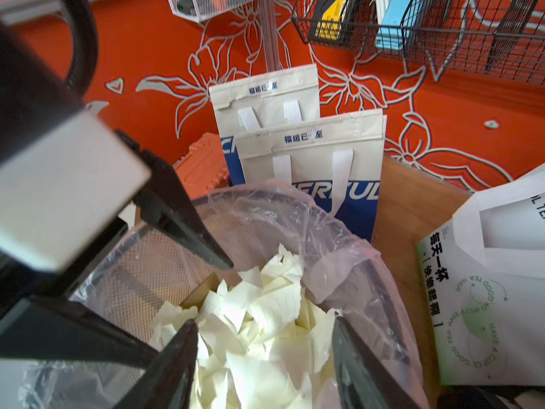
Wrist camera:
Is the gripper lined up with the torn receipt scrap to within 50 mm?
no

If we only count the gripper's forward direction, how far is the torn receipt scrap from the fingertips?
about 113 mm

